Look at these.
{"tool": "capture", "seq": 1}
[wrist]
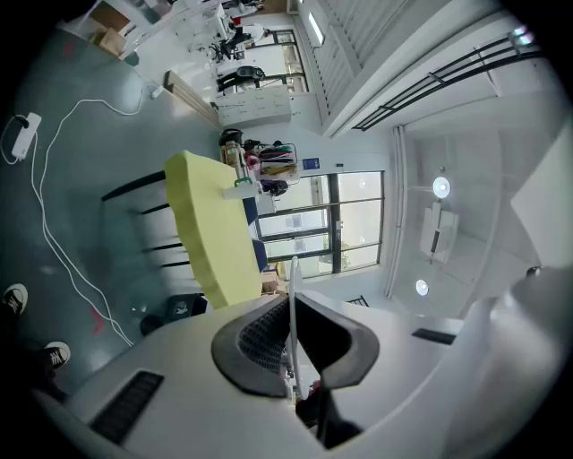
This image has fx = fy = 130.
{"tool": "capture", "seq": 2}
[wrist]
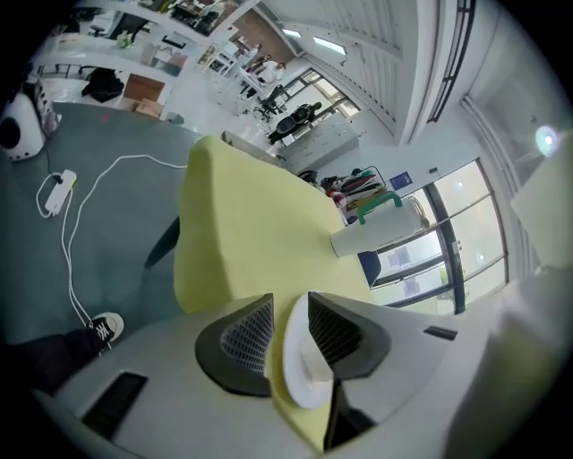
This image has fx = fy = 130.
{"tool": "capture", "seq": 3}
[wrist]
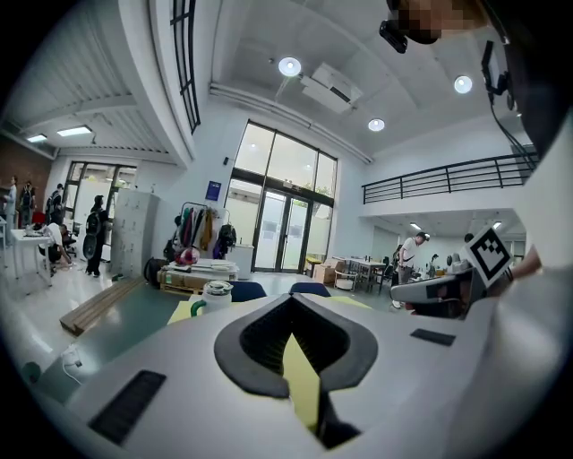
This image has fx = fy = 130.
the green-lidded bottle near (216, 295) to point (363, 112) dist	16.8 feet
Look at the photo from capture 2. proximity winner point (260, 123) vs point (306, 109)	point (306, 109)
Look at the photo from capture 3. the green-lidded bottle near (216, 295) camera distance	1.1 feet
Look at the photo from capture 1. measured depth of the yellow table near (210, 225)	1.9 feet
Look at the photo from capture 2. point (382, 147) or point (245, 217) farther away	point (382, 147)
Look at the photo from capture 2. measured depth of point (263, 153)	7.7 feet
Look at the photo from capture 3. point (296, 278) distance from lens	11.9 feet
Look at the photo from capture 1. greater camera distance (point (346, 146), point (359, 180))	point (359, 180)
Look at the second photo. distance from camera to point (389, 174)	7.9 feet
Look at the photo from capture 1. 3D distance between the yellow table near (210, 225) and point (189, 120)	6.4 feet
